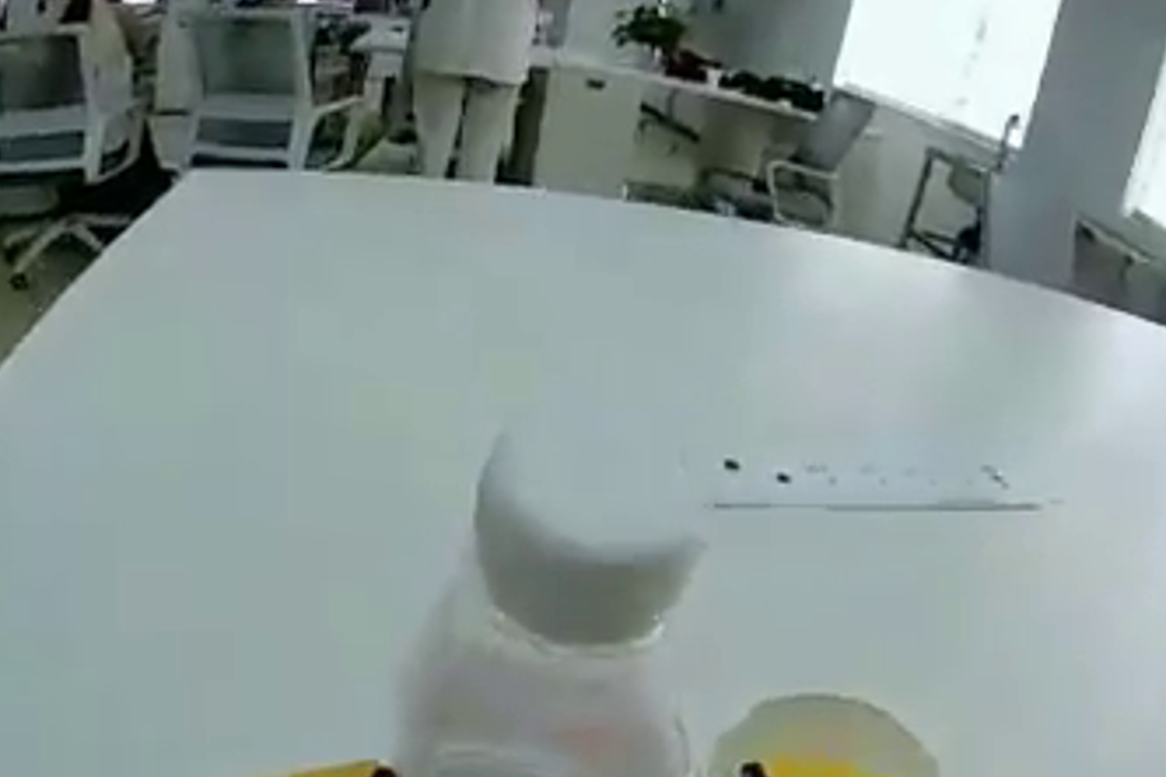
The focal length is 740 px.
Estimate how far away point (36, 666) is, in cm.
23.0
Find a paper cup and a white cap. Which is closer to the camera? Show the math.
Paper cup: pixel (831, 729), depth: about 18.9 cm
White cap: pixel (590, 505), depth: about 9.6 cm
Compare the depths: 9.6 < 18.9
Answer: white cap
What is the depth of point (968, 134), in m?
2.998
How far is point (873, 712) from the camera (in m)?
0.193
